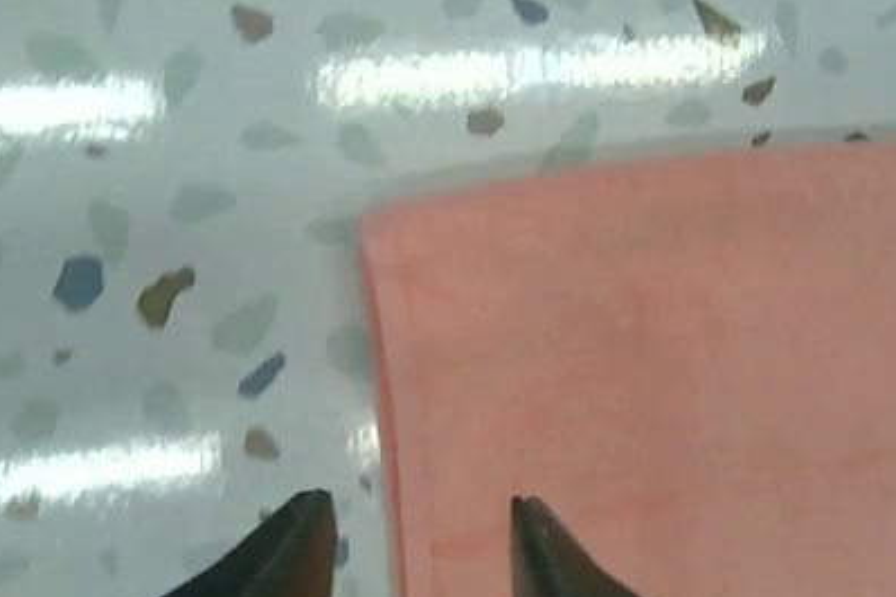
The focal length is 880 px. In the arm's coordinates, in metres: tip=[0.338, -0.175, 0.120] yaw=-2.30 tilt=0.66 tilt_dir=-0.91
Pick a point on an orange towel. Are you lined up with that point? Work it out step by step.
Orange towel: pixel (840, 397)
Going straight down, the gripper lands at: (383, 382)
Error right in the image: about 0.143 m
Error up in the image: about -0.009 m
Image right, in the arm's axes = (cos(yaw), sin(yaw)) = (cos(-2.30), sin(-2.30)) = (-0.666, -0.746)
Image up, in the arm's axes = (-sin(yaw), cos(yaw)) = (0.746, -0.666)
Move = error right * image right + error up * image up = 0.143 * (-0.666, -0.746) + (-0.009) * (0.746, -0.666) = (-0.102, -0.101) m
Target = tip + move = (0.338, -0.175) + (-0.102, -0.101) = (0.236, -0.276) m
Distance to move = sqrt((-0.102)^2 + (-0.101)^2) = 0.144 m
Lined up (within 0.02 m)? 0.144 >= 0.02, so no
